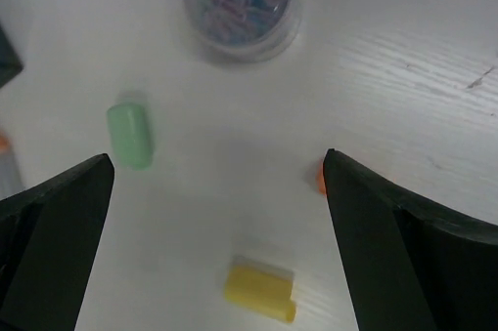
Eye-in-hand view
If this photo were flipped left to right, would the green eraser located at (130,135) appear to the right or left of the yellow eraser located at (258,290)? Right.
Plotting raw top-origin pixel (x, y) centers on a standard y-up chart, which point sits nearer the chart's top, the yellow eraser located at (258,290) or the green eraser located at (130,135)? The yellow eraser.
If you tore the picture into two strips with a vertical tear separating the green eraser located at (130,135) from the yellow eraser located at (258,290), which strip would the yellow eraser located at (258,290) be on, the right or left strip? Right.
Scanning the photo from top to bottom, which of the yellow eraser located at (258,290) or the green eraser located at (130,135) would you reach last? The yellow eraser.
